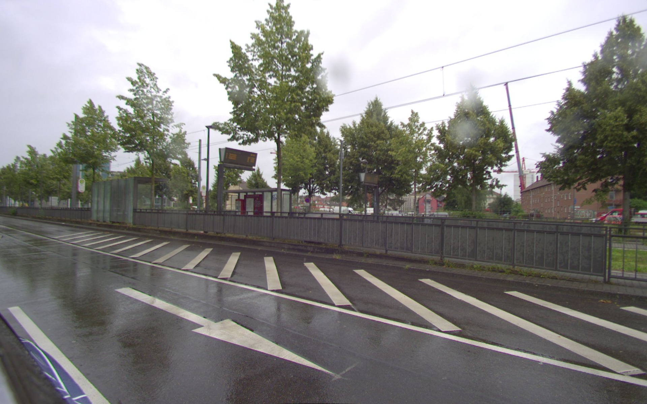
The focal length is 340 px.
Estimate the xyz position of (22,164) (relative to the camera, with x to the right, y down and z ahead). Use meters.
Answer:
(-39.21, -4.74, 44.57)

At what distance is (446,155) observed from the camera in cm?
3030

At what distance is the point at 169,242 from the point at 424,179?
23.7m

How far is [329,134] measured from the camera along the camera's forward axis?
4273 cm

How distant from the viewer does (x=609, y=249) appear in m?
5.75

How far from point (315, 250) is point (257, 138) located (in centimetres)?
501

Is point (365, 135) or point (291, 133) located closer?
point (291, 133)

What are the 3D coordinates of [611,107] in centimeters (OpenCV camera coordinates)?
(1842, -570, 2115)

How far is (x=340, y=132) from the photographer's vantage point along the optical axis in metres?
35.7

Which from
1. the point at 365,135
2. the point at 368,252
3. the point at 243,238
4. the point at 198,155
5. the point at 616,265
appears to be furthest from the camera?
the point at 198,155

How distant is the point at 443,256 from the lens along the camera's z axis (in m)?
7.56

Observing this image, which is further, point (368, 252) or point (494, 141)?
point (494, 141)

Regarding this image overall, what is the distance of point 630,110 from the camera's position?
21.3 meters

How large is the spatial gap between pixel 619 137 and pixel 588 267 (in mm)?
20669

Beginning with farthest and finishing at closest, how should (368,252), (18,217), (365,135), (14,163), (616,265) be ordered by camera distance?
(14,163), (18,217), (365,135), (368,252), (616,265)

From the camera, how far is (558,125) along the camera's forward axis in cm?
2473

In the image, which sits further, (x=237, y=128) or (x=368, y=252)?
(x=237, y=128)

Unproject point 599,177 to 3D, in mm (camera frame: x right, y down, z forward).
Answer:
(20249, -1643, 24228)

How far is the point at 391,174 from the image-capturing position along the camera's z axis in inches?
1295

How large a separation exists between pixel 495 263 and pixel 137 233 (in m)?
16.9

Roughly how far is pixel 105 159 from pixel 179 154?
10.1 meters

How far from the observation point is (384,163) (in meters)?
33.0

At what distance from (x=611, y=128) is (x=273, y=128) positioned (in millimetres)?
21612
